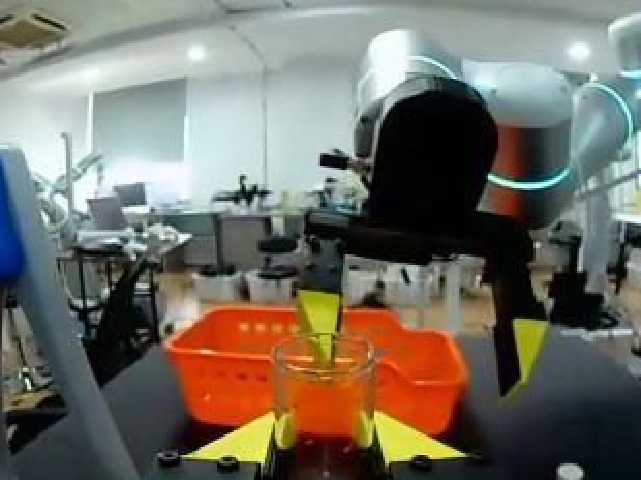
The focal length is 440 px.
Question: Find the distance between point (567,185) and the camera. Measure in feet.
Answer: 1.3 ft

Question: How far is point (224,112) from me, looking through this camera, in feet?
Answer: 17.4 ft

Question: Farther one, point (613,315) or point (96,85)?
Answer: point (96,85)

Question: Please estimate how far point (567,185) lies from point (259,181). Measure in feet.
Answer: 16.8 ft

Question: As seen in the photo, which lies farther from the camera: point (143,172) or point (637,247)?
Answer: point (143,172)

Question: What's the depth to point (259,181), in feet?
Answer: 17.6 ft

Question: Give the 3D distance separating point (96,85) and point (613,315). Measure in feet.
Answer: 20.0 ft

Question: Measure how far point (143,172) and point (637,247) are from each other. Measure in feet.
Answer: 18.2 ft

